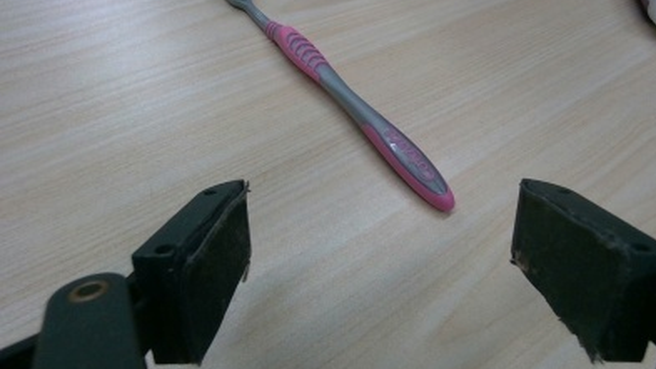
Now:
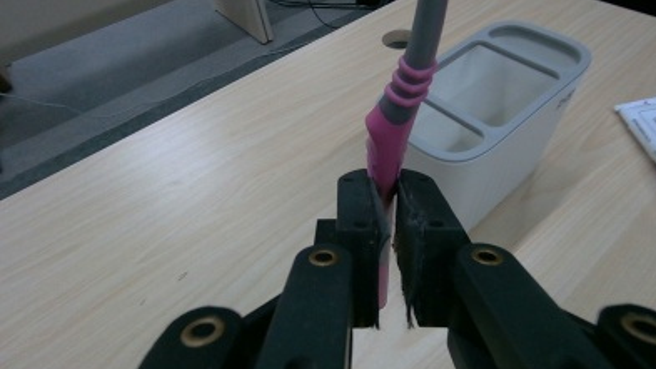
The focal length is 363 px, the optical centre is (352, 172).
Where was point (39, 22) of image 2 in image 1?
out of view
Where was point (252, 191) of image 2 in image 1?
out of view
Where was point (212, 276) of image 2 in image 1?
out of view
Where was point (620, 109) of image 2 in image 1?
out of view
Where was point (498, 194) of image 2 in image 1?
out of view
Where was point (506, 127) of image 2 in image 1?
out of view
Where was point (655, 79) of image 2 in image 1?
out of view
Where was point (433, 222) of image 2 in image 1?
on the gripper
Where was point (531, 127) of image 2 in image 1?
out of view
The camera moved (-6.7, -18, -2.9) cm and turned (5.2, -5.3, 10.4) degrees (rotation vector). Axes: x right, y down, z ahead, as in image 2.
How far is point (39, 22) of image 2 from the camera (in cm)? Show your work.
In image 1: out of view, so can't triangulate
Depth ≈ 117.1 cm
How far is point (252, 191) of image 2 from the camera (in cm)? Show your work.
In image 1: out of view, so can't triangulate
Depth ≈ 33.3 cm
